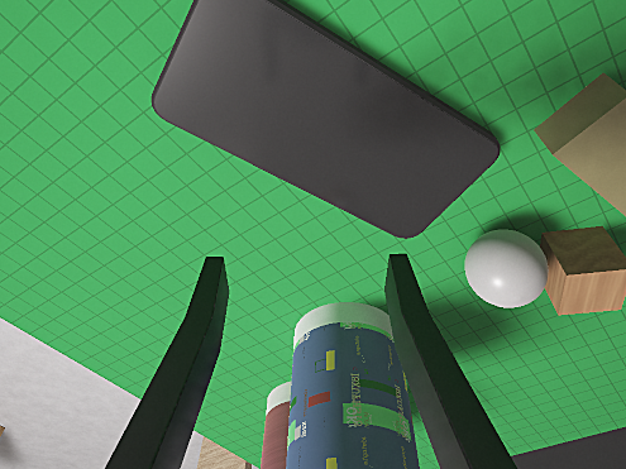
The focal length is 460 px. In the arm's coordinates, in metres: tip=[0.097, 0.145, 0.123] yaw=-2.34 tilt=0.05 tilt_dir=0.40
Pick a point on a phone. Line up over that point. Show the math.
Phone: pixel (316, 109)
Going straight down, the gripper lands at: (312, 140)
Error right in the image ≈ 0.002 m
Error up in the image ≈ 0.016 m
Image right, in the arm's axes = (cos(yaw), sin(yaw)) = (cos(-2.34), sin(-2.34)) = (-0.696, -0.718)
Image up, in the arm's axes = (-sin(yaw), cos(yaw)) = (0.718, -0.696)
Move = error right × image right + error up × image up = 0.002 × (-0.696, -0.718) + 0.016 × (0.718, -0.696) = (0.010, -0.013) m
Target = tip + move = (0.097, 0.145) + (0.010, -0.013) = (0.107, 0.132) m
Length of the move = √(0.010² + (-0.013)²) = 0.016 m
Lined up to begin with (within 0.02 m)? 0.016 < 0.02, so yes
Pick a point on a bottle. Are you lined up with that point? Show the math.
Bottle: pixel (349, 401)
Going straight down, the gripper lands at: (312, 140)
Error right in the image ≈ 0.020 m
Error up in the image ≈ -0.123 m
Image right, in the arm's axes = (cos(yaw), sin(yaw)) = (cos(-2.34), sin(-2.34)) = (-0.696, -0.718)
Image up, in the arm's axes = (-sin(yaw), cos(yaw)) = (0.718, -0.696)
Move = error right × image right + error up × image up = 0.020 × (-0.696, -0.718) + (-0.123) × (0.718, -0.696) = (-0.102, 0.071) m
Target = tip + move = (0.097, 0.145) + (-0.102, 0.071) = (-0.005, 0.216) m
Length of the move = √((-0.102)² + 0.071²) = 0.124 m
Lined up (within 0.02 m)? 0.124 ≥ 0.02, so no
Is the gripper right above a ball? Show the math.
Ball: pixel (506, 268)
Going straight down, the gripper lands at: (312, 140)
Error right in the image ≈ 0.093 m
Error up in the image ≈ -0.056 m
Image right, in the arm's axes = (cos(yaw), sin(yaw)) = (cos(-2.34), sin(-2.34)) = (-0.696, -0.718)
Image up, in the arm's axes = (-sin(yaw), cos(yaw)) = (0.718, -0.696)
Move = error right × image right + error up × image up = 0.093 × (-0.696, -0.718) + (-0.056) × (0.718, -0.696) = (-0.105, -0.028) m
Target = tip + move = (0.097, 0.145) + (-0.105, -0.028) = (-0.008, 0.117) m
Length of the move = √((-0.105)² + (-0.028)²) = 0.109 m
Lined up (within 0.02 m)? 0.109 ≥ 0.02, so no
